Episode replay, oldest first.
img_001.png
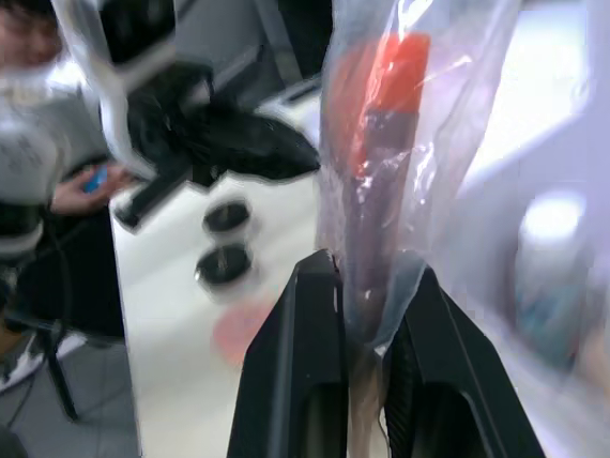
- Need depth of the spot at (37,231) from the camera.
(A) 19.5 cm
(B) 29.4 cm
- B
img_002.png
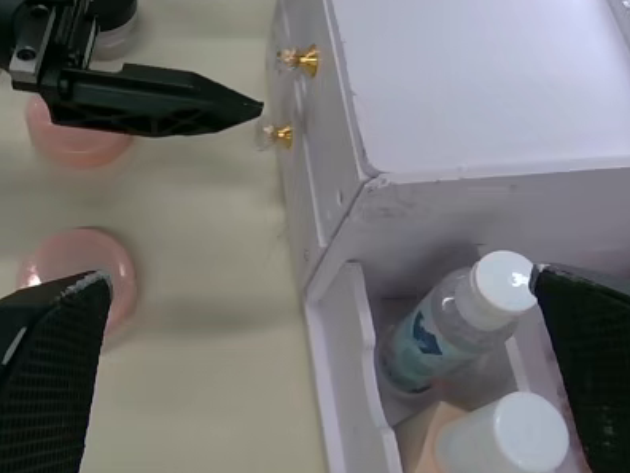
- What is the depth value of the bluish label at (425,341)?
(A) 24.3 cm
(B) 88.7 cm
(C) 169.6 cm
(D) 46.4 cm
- A
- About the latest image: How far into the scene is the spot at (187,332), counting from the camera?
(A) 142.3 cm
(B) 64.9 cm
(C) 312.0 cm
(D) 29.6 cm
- D
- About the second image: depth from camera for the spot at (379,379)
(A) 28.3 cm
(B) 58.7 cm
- A
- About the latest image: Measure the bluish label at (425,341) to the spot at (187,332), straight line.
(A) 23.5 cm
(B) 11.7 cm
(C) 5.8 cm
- B
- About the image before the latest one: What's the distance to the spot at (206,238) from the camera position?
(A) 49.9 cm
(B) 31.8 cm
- A
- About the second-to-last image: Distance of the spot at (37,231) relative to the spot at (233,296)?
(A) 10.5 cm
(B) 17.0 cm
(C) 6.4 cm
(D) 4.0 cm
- B
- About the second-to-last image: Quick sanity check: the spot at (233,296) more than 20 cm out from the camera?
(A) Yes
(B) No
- A
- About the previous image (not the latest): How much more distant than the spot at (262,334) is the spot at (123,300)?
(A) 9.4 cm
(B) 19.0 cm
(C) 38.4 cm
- C
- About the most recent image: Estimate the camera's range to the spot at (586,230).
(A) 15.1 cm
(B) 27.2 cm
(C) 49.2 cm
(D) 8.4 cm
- B
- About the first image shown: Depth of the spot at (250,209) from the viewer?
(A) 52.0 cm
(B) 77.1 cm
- A
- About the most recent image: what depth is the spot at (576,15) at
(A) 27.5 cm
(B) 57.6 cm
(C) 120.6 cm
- A
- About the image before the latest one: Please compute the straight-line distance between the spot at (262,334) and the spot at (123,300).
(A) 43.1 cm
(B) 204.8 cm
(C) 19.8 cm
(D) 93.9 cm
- A
